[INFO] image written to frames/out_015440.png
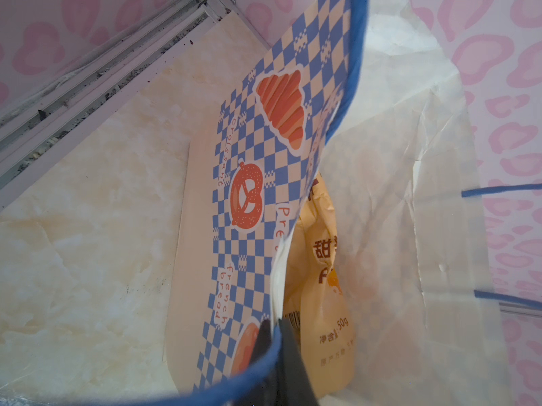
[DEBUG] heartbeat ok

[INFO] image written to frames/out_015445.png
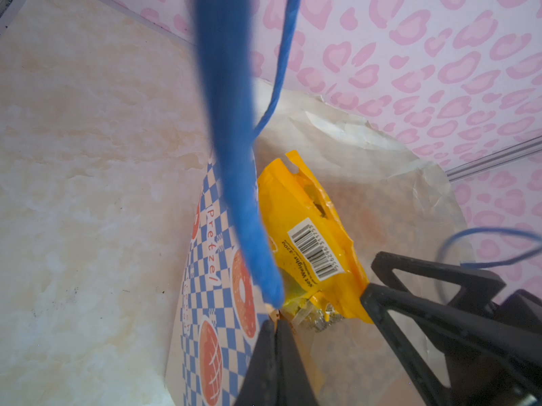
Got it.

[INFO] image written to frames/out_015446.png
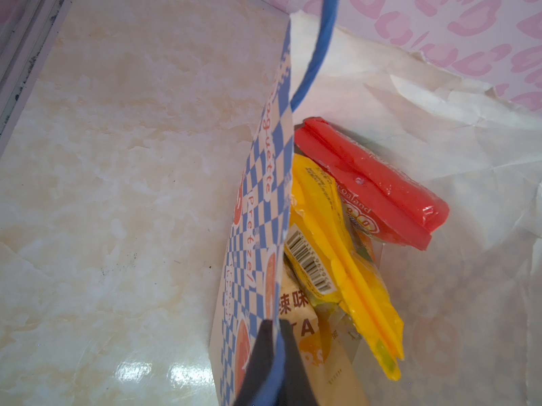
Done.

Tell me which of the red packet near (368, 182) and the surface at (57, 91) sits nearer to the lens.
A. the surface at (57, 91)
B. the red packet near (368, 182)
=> B. the red packet near (368, 182)
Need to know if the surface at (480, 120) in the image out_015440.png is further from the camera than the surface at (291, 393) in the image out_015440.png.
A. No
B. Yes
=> B. Yes
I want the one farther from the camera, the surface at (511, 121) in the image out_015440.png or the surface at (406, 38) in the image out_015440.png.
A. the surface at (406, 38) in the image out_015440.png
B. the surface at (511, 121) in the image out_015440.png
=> B. the surface at (511, 121) in the image out_015440.png
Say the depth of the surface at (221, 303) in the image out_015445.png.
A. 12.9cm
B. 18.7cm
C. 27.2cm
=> A. 12.9cm
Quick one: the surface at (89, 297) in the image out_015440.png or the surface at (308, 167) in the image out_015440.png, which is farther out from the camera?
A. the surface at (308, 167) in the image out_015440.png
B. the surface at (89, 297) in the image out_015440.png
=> B. the surface at (89, 297) in the image out_015440.png
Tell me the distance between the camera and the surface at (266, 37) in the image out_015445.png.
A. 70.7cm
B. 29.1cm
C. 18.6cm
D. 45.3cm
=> D. 45.3cm
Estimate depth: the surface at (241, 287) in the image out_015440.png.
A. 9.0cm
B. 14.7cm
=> B. 14.7cm
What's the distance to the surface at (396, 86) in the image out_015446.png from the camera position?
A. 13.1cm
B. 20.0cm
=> A. 13.1cm
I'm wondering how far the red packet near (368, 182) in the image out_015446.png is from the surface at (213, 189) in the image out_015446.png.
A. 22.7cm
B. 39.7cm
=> A. 22.7cm
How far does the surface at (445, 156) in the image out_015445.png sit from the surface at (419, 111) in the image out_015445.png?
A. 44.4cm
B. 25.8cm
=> B. 25.8cm
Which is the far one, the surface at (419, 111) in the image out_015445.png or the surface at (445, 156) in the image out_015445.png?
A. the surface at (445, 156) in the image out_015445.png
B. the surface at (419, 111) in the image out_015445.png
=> A. the surface at (445, 156) in the image out_015445.png
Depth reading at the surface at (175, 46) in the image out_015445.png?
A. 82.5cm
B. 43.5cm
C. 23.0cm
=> B. 43.5cm
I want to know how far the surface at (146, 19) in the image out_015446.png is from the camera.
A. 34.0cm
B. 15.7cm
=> A. 34.0cm
